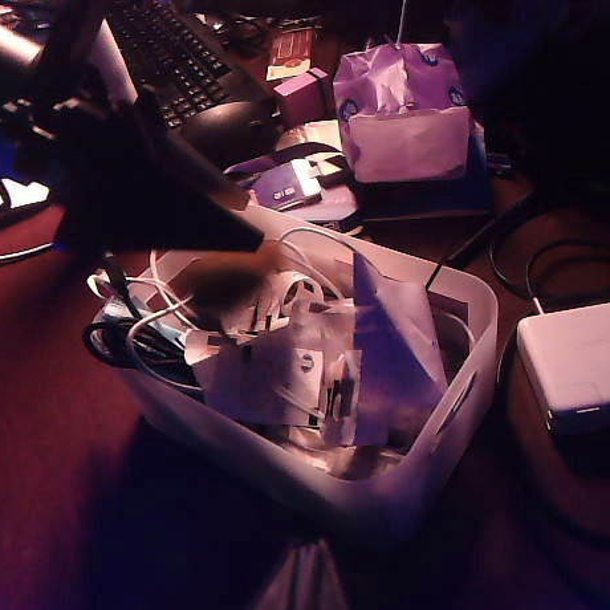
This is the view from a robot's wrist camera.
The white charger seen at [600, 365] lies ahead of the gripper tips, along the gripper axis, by 24.2 cm.
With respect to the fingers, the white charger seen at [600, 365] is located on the right.
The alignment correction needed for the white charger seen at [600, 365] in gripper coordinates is 14.8 cm right and 13.8 cm down.
